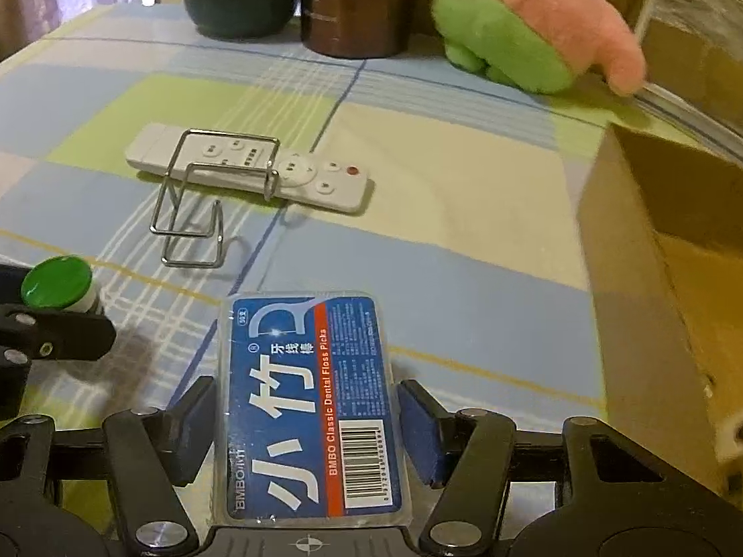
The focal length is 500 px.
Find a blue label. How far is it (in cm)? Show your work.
Position in the image: (310, 439)
Edges: (228, 409), (390, 405)
Apparent size = √((390 - 228)² + (409 - 405)²) = 162 px
True size ≈ 4.3 cm
Depth = focal length · true size / apparent size = 500 · 4.3 / 162 = 13.3 cm
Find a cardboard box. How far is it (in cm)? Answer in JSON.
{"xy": [720, 303], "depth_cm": 22.2}
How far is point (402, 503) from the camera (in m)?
0.11
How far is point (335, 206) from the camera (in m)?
0.27
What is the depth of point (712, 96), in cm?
34.7
